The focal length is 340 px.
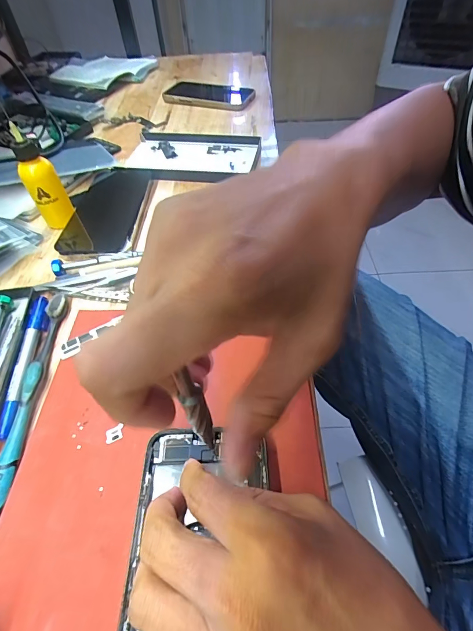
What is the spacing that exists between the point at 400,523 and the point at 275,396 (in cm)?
45.0

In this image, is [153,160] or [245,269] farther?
[153,160]

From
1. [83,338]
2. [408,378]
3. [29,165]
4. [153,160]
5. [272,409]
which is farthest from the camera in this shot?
[153,160]

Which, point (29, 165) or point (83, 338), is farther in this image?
point (29, 165)

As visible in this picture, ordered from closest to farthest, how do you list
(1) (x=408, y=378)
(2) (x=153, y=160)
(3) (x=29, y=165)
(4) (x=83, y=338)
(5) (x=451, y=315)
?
1. (4) (x=83, y=338)
2. (3) (x=29, y=165)
3. (1) (x=408, y=378)
4. (2) (x=153, y=160)
5. (5) (x=451, y=315)

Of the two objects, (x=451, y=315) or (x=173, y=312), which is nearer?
(x=173, y=312)

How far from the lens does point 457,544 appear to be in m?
0.33

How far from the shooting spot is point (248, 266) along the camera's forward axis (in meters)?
0.10

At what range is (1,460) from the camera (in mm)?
220

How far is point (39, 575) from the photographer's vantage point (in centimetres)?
18.3

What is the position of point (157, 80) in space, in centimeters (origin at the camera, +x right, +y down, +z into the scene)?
(-15.4, -45.9, 66.0)

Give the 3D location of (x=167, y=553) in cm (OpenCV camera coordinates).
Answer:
(-2.9, 9.9, 14.1)

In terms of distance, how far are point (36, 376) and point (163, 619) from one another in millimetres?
192

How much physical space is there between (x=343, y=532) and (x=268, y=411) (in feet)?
0.25

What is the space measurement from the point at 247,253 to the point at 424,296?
1.32m

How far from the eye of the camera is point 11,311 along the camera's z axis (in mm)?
310

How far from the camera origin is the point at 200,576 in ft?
0.43

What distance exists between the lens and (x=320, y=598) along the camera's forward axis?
0.12 m

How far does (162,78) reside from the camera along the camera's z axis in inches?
26.15

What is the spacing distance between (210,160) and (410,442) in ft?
1.47

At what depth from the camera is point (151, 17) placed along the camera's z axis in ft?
4.43

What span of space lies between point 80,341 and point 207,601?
0.21 meters

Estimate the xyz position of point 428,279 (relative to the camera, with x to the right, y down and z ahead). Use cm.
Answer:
(69.8, -13.0, 123.1)
